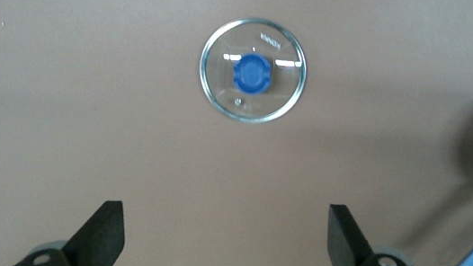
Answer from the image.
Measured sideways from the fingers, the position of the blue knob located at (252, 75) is 0.6 inches right.
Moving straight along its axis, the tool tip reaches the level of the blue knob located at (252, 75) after 13.2 inches.
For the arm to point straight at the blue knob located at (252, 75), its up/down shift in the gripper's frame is 2.2 inches up.
